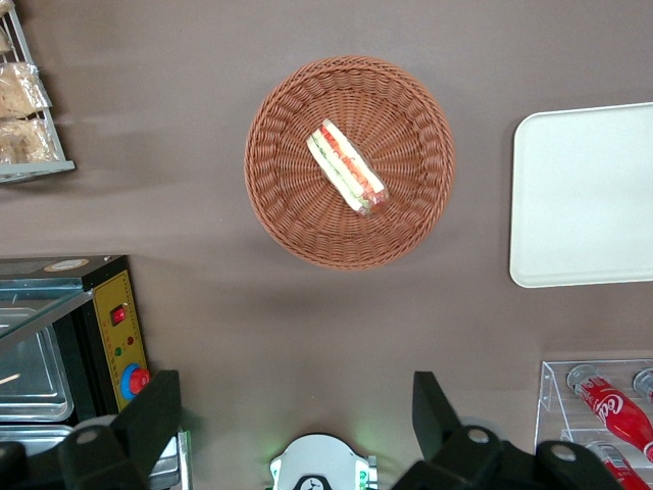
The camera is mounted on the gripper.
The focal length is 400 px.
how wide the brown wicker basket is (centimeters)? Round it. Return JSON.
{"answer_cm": 29}
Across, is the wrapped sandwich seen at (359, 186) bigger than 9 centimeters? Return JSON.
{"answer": false}
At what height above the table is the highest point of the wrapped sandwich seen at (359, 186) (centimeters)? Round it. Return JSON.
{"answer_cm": 13}
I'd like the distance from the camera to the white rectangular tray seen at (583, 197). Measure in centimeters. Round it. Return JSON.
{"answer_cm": 59}
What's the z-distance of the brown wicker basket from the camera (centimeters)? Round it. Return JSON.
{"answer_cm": 57}
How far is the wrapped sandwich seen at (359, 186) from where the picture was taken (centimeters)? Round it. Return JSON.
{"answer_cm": 49}
